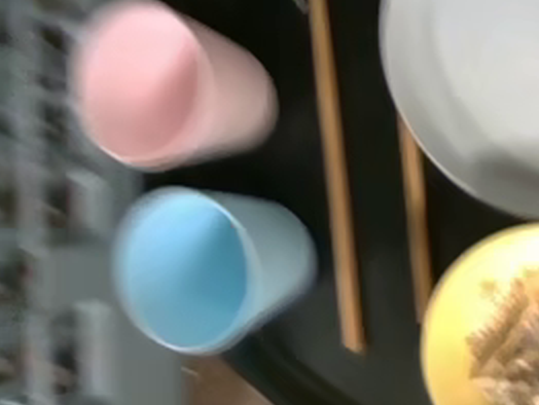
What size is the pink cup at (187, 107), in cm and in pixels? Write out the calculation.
Actual size ≈ 10.3 cm
Opposite edges: (76, 47), (253, 143)
Size in pixels = √((253 - 76)² + (143 - 47)²) = 201 px
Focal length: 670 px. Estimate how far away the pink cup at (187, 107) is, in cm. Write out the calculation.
Depth = focal length · actual size / size in pixels = 670 · 10.3 / 201 = 34.3 cm
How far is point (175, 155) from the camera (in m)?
0.32
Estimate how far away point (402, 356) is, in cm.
36.3
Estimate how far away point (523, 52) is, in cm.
32.7
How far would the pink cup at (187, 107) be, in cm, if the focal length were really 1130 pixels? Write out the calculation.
Depth = focal length · actual size / size in pixels = 1130 · 10.3 / 201 = 57.9 cm
